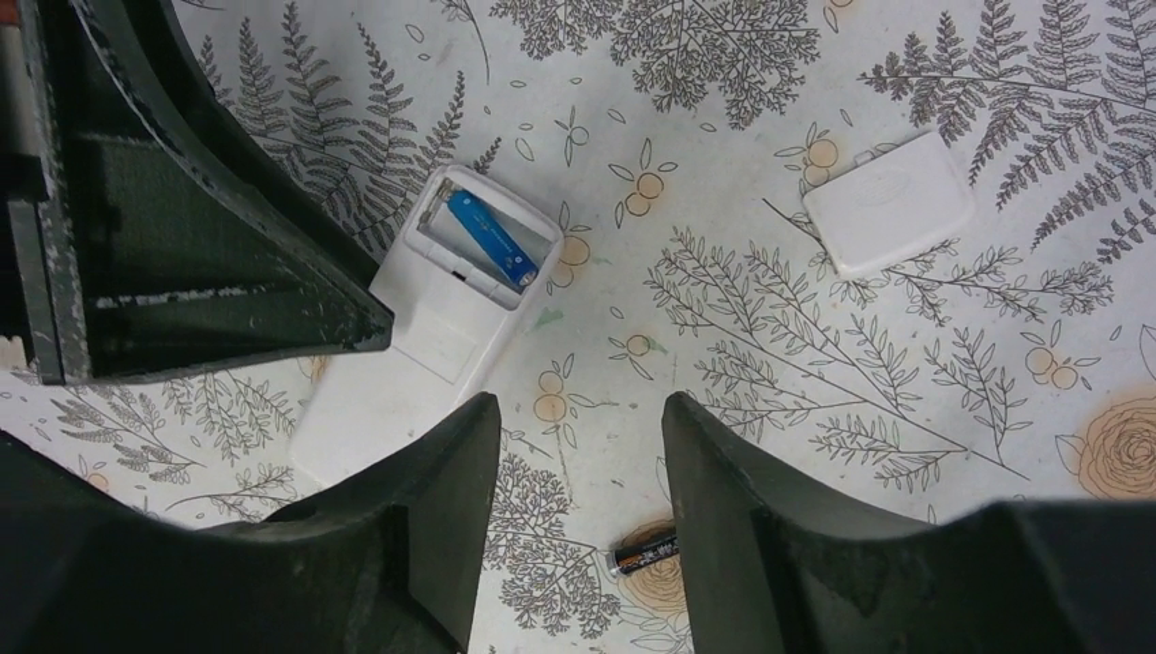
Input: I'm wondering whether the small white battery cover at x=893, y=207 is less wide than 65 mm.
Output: yes
